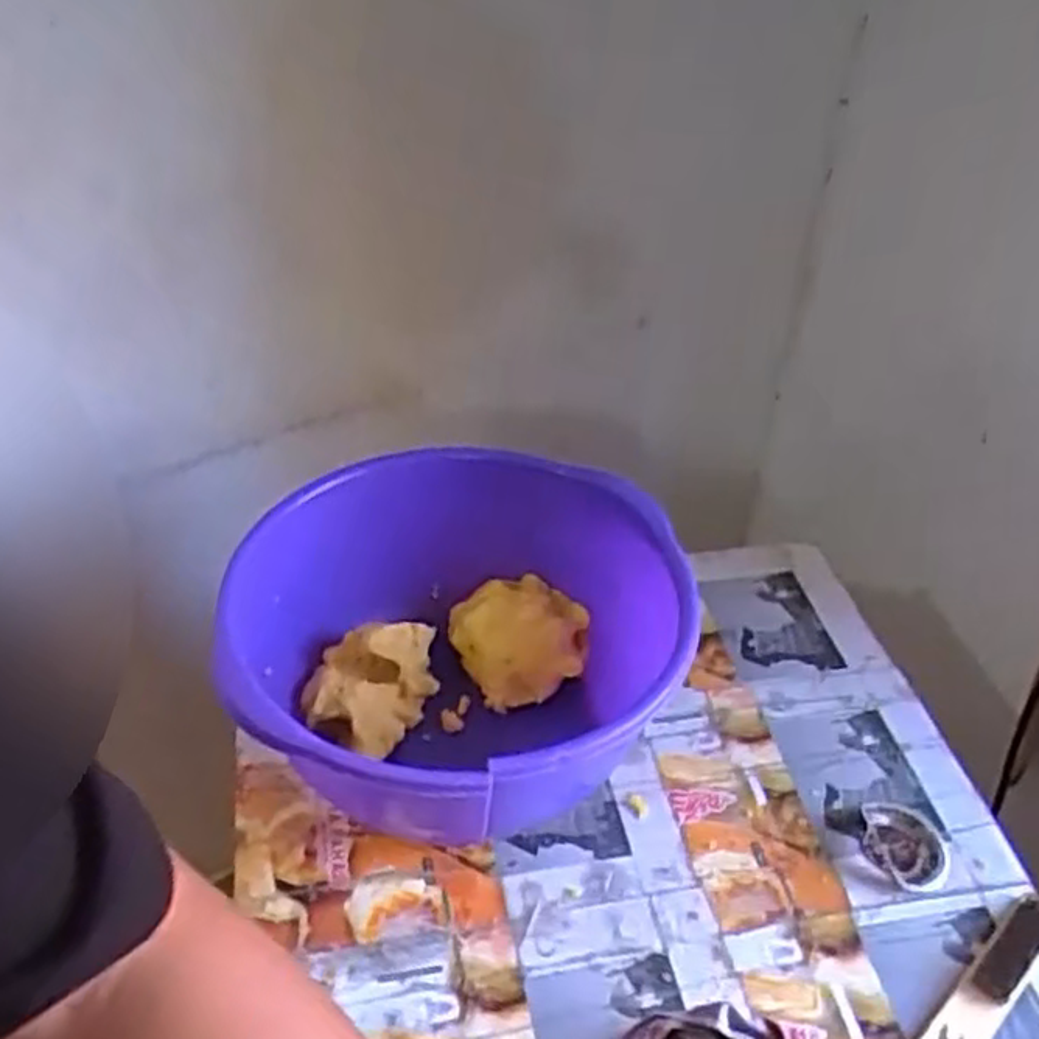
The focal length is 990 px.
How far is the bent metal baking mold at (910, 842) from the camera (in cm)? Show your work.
Edge pixels: (905, 806), (905, 891)
Real size ≈ 6.5 cm
Size in pixels = 891 - 806 = 85 px
Depth = focal length × real size / size in pixels = 990 × 6.5 / 85 = 75.7 cm
